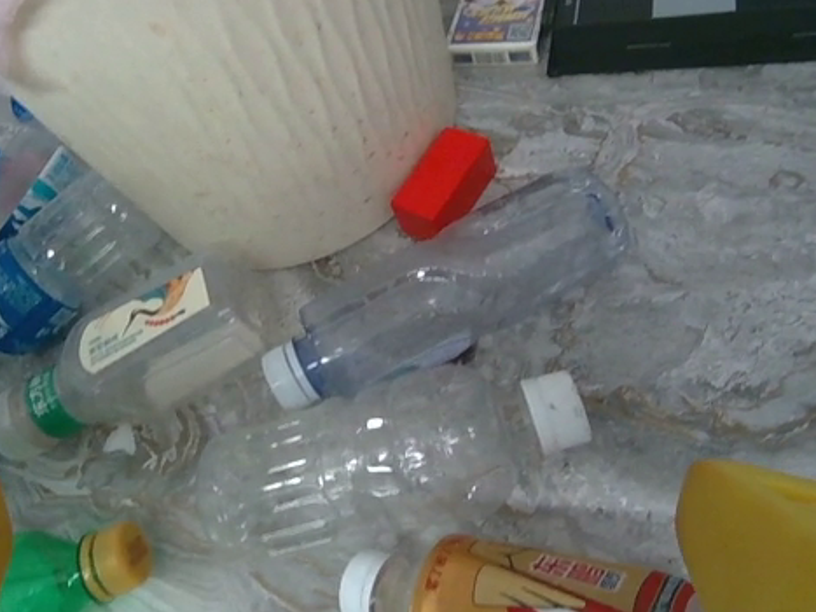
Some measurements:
A caption banner slides in from one edge of the photo. From which edge, top or bottom, must it come to cover the red block seen at (456,170) before the red-and-orange labelled bottle seen at (460,598)? top
Dragging both straight at the camera, does the red block seen at (456,170) reach it before the red-and-orange labelled bottle seen at (460,598)? no
If you slide a card upward over the picture from the bottom, which of the red-and-orange labelled bottle seen at (460,598) or the red block seen at (456,170) disappears sooner? the red-and-orange labelled bottle
